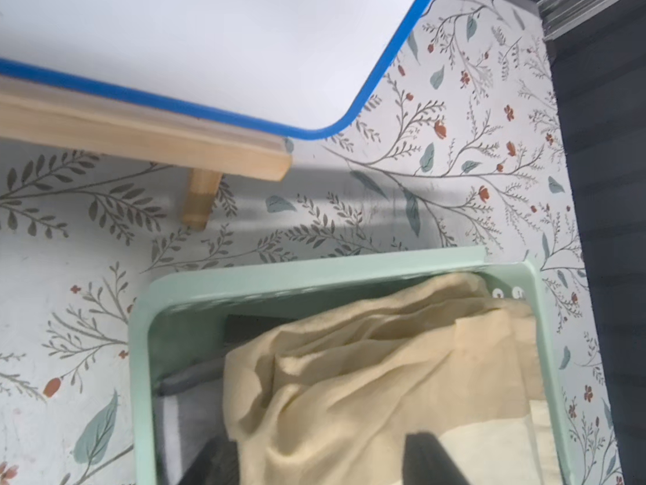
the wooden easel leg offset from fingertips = Left 6.4 centimetres; up 1.2 centimetres; forward 13.2 centimetres
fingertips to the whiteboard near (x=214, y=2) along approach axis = 8.5 centimetres
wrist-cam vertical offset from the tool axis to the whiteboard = Up 9.3 centimetres
